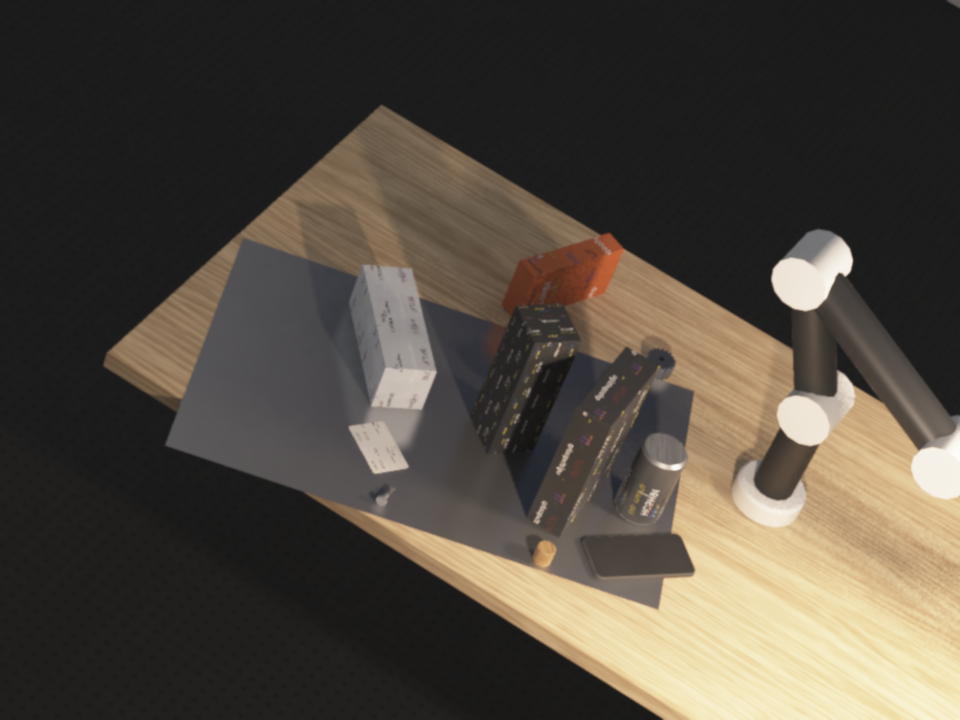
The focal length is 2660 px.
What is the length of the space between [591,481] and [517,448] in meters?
0.150

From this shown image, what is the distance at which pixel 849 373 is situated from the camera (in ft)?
16.599

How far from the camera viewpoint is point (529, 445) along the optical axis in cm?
365.9

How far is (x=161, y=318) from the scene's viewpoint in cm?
364.6

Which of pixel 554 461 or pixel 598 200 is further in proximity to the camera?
pixel 598 200

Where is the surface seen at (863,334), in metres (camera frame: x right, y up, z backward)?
(0.497, 0.033, -3.454)

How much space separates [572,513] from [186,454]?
1063 mm

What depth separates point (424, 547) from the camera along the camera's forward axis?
137.31 inches

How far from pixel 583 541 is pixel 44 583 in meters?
1.003

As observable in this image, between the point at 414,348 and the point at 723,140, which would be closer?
the point at 414,348

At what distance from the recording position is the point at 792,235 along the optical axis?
17.418 feet

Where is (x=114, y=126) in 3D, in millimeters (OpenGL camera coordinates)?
(-679, 434, -4949)

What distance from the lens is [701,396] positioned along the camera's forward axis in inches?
151.72

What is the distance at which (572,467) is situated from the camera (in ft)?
11.453

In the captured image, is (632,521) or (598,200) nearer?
(632,521)

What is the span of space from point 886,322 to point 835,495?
146.7cm

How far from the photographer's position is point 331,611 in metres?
4.271
